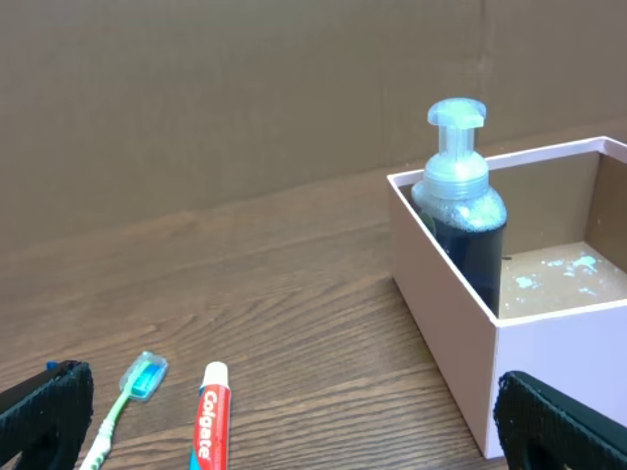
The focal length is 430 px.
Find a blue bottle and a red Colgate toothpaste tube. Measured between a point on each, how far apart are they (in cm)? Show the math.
Blue bottle: at (461, 206), depth ≈ 27.4 cm
Red Colgate toothpaste tube: at (208, 449), depth ≈ 25.6 cm
Difference in the image plane ≈ 21.8 cm
Depth difference = 27.4 − 25.6 = 1.8 cm
Total distance = √(difference in the image plane² + depth difference²) = √(21.8² + 1.8²) = 21.9 cm
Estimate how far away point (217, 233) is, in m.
0.536
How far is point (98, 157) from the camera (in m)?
0.554
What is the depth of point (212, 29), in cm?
50.5
